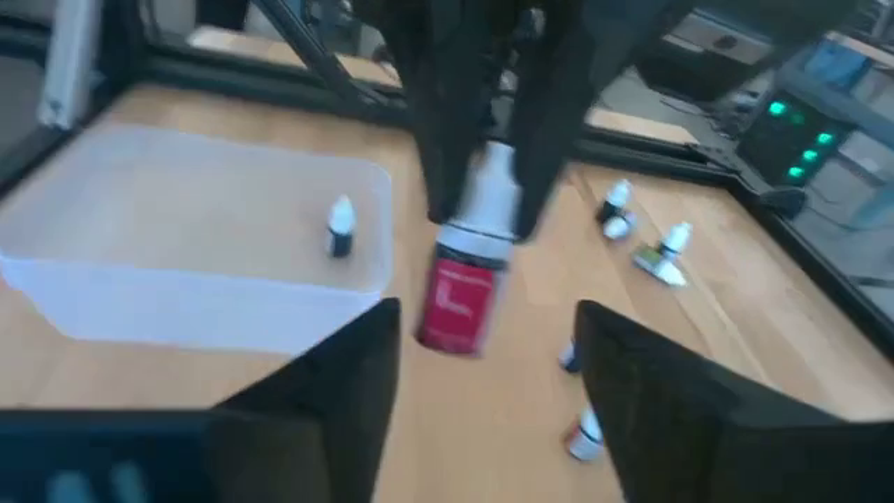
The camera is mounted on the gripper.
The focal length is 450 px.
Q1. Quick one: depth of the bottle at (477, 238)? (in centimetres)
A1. roughly 10.2 cm

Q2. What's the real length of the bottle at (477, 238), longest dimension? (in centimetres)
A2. roughly 5.1 cm

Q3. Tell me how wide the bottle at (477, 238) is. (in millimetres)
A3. roughly 17 mm

